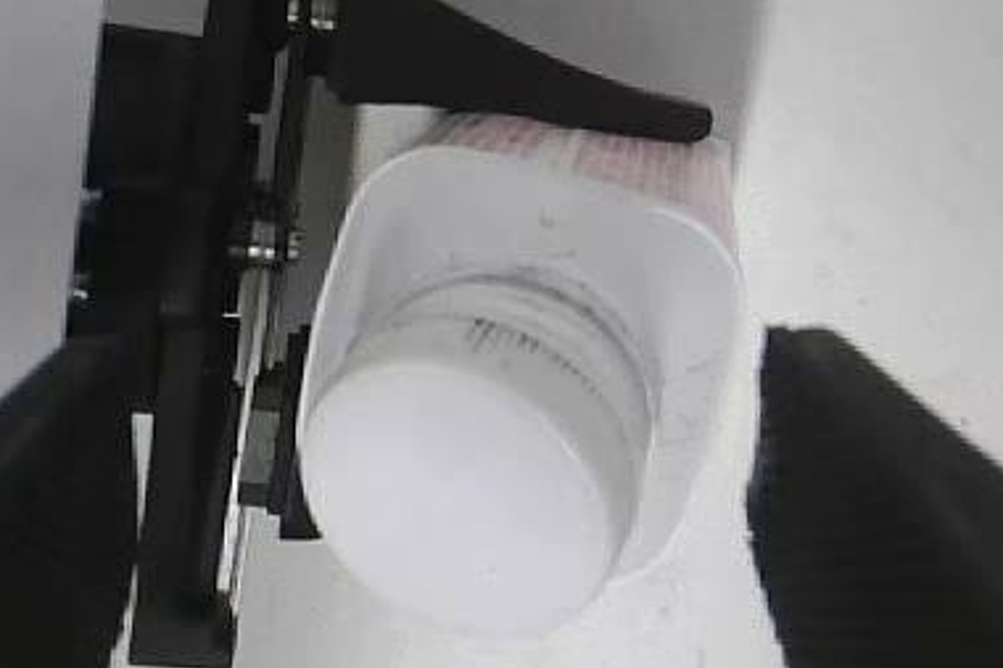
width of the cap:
3.7 centimetres.
